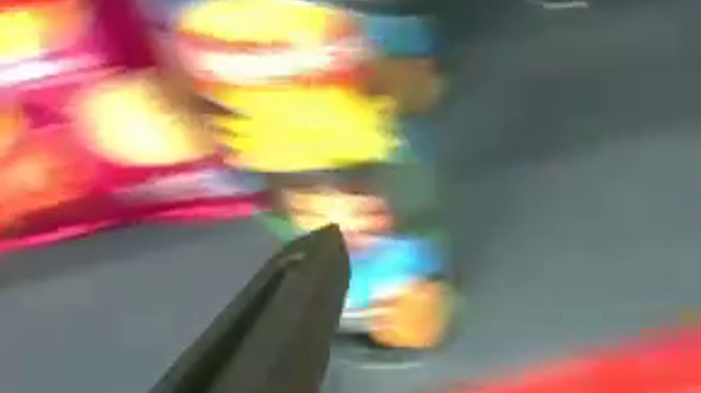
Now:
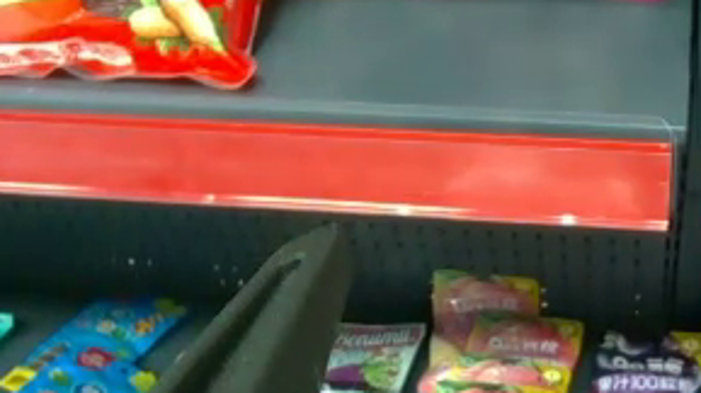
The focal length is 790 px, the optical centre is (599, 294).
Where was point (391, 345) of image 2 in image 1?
out of view
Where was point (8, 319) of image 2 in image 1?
out of view
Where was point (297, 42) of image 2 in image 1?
out of view
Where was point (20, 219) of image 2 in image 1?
out of view
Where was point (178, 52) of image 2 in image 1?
out of view
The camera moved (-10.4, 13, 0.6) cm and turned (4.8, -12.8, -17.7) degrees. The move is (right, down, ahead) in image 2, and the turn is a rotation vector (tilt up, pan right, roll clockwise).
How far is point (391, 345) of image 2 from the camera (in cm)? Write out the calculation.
Match in image 1: out of view, so can't triangulate
Estimated depth ~ 81.2 cm
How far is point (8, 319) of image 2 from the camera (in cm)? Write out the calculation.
Match in image 1: out of view, so can't triangulate
Estimated depth ~ 82.9 cm
